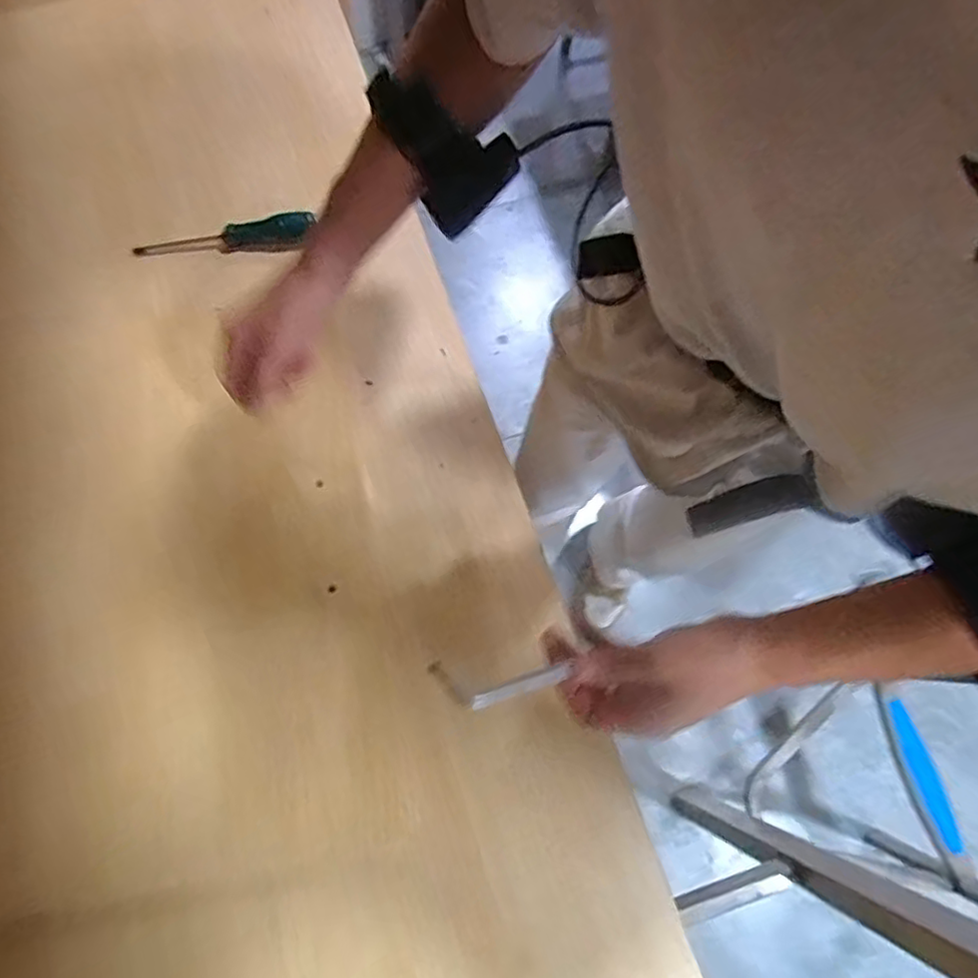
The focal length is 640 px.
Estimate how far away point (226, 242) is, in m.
0.644
